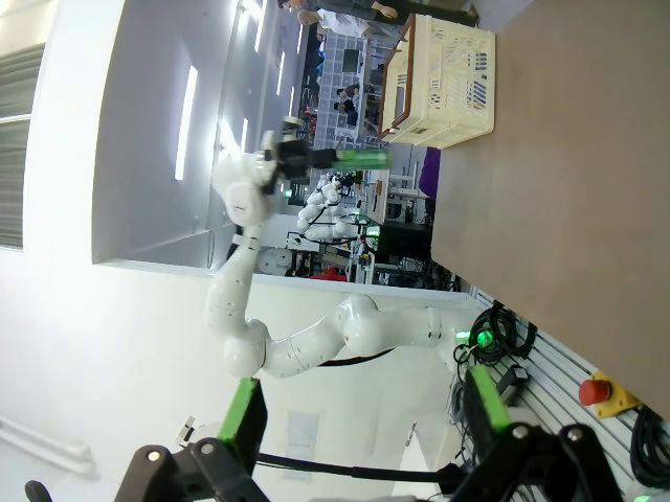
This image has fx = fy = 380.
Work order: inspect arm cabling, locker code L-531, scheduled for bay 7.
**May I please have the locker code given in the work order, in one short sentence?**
The locker code is L-531.

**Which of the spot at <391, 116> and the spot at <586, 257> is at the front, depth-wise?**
The spot at <586, 257>, I think.

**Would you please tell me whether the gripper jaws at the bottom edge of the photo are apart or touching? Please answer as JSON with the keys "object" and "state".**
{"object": "gripper jaws", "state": "apart"}

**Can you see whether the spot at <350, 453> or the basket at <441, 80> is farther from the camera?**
The spot at <350, 453>, by depth.

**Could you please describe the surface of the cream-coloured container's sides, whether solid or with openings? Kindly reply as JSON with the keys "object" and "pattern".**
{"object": "cream-coloured container", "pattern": "rows of small cut-out openings"}

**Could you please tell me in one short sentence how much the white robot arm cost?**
I'm sorry, but the photo can't show what the robot arm cost.

